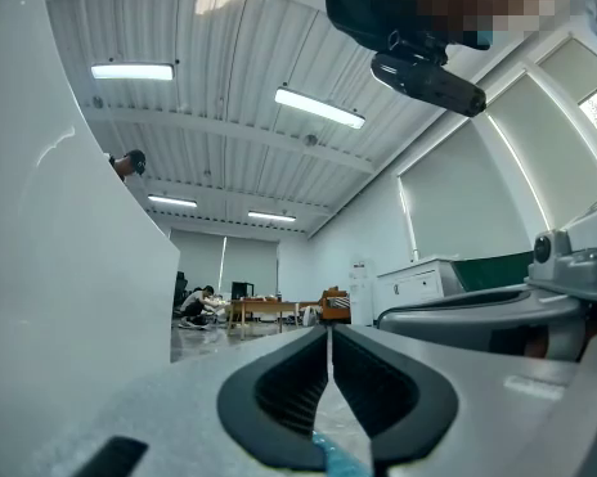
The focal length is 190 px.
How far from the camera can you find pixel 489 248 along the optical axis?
1627 millimetres

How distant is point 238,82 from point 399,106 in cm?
232.0

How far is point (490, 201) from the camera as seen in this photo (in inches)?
64.48

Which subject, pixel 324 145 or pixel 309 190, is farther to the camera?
pixel 309 190

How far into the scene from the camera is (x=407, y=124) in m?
2.598

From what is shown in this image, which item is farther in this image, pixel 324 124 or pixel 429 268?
pixel 324 124

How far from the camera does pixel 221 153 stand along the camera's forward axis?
11.233ft

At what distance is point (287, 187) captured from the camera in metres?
4.296

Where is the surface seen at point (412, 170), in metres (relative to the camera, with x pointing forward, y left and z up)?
(2.879, -1.906, 1.174)

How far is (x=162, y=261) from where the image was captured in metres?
0.585

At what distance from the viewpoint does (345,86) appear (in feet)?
7.283

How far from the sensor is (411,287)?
1998mm

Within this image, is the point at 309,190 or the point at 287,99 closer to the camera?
the point at 287,99

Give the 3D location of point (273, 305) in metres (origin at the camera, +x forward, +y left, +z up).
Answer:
(2.433, 0.328, -0.849)

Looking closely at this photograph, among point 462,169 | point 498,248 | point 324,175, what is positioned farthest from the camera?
point 324,175

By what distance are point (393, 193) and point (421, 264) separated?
175.6 centimetres

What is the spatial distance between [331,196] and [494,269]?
3.768 m

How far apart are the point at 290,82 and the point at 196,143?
78.10 inches

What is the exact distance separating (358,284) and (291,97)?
3.047 m

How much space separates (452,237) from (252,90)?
11.050 ft

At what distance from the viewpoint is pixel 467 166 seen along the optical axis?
6.336 feet

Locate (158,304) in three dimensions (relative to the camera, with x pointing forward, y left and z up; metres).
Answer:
(0.562, 0.455, -0.209)

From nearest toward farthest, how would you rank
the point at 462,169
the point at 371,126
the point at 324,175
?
the point at 462,169 < the point at 371,126 < the point at 324,175
